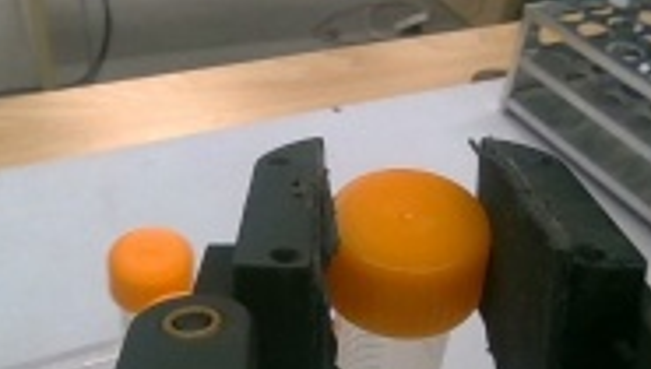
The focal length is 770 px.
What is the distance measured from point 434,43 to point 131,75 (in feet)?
4.267

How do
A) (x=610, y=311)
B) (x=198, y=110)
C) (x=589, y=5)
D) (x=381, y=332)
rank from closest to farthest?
(x=610, y=311) < (x=381, y=332) < (x=589, y=5) < (x=198, y=110)

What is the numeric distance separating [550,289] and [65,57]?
71.74 inches

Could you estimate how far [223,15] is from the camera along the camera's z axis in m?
2.065

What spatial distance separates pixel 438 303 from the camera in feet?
0.327

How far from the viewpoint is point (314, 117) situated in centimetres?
46.1

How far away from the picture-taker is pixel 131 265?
183 mm

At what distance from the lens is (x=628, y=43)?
1.376ft

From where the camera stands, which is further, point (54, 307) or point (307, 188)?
point (54, 307)

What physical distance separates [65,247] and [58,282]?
0.074 ft

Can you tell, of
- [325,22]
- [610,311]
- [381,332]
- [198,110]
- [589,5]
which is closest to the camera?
[610,311]

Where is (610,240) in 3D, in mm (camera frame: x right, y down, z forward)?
(31, 6, 82)

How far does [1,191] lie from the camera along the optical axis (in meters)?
0.381

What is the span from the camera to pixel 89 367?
304 millimetres

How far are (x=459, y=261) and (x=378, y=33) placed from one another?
2011 millimetres

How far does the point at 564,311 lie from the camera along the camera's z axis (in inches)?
3.14

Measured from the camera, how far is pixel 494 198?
4.22 inches

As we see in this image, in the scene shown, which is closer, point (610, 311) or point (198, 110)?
point (610, 311)

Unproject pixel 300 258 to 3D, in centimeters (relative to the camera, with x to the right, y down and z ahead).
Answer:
(-0.3, 0.8, 8.0)

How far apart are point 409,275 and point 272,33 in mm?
1957

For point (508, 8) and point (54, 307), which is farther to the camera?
point (508, 8)

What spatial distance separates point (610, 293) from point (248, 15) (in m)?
2.068

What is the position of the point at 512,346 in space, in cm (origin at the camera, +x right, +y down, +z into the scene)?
(2.3, 2.0, 9.3)
